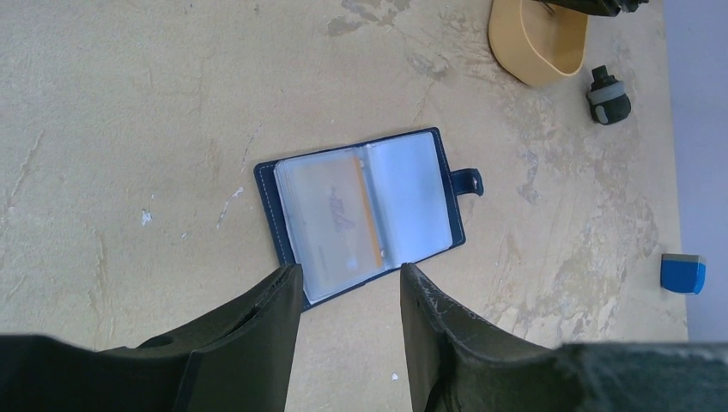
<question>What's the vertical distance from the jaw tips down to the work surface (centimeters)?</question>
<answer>I'd estimate 11.4 centimeters.</answer>
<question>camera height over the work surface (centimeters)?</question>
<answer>The camera is at 24.8 centimeters.</answer>
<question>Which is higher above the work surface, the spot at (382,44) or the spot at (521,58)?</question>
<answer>The spot at (521,58) is higher.</answer>
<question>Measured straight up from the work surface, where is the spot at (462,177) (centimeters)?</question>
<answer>It's 1.8 centimeters up.</answer>
